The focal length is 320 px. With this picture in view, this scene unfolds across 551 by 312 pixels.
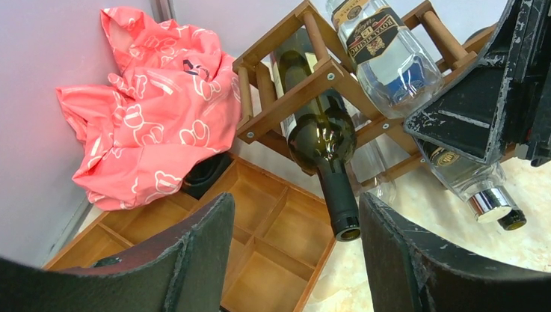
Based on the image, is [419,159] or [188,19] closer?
[419,159]

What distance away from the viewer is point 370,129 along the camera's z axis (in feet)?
1.19

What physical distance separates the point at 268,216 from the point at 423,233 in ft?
1.09

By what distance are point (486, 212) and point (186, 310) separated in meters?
0.32

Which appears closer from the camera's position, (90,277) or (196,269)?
(90,277)

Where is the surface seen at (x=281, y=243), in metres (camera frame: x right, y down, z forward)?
(0.008, 0.116, 0.426)

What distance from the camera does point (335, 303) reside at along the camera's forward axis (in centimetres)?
38.2

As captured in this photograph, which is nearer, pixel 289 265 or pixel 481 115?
pixel 481 115

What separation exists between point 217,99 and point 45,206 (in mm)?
275

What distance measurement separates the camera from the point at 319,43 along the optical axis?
321 mm

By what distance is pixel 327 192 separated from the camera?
0.976ft

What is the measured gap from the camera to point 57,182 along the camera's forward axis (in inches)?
18.14

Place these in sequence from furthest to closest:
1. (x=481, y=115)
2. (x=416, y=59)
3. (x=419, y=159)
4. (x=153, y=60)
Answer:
(x=153, y=60) > (x=419, y=159) > (x=416, y=59) > (x=481, y=115)

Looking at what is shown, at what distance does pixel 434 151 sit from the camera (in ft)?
0.81

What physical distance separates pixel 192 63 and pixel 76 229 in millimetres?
289

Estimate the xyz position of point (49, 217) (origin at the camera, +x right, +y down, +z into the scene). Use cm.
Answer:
(-30.8, 8.4, 45.7)

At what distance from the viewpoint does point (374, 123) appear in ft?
1.19

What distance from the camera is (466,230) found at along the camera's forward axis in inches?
17.71

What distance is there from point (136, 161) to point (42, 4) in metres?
0.23

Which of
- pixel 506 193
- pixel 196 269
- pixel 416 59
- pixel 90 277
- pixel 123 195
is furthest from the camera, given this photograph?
pixel 123 195

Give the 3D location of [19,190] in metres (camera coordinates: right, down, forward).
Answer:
(-0.309, 0.042, 0.407)

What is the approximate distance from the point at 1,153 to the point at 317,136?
0.35 metres

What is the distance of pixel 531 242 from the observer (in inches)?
17.22
